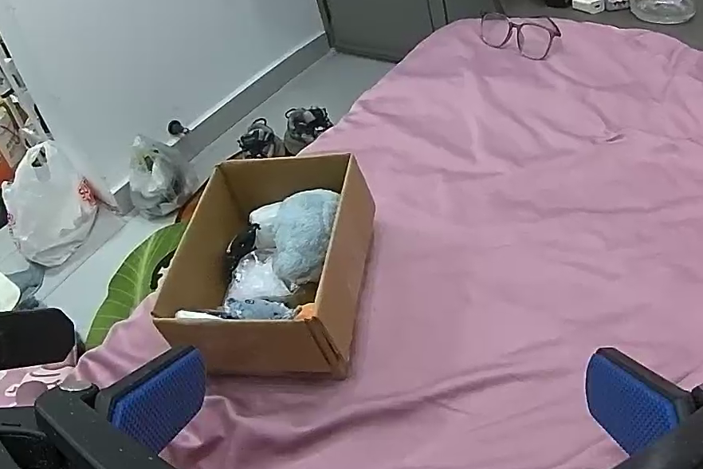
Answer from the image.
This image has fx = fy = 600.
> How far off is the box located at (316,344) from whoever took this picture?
Roughly 45.6 centimetres.
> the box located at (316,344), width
I'd say 17.7 centimetres.
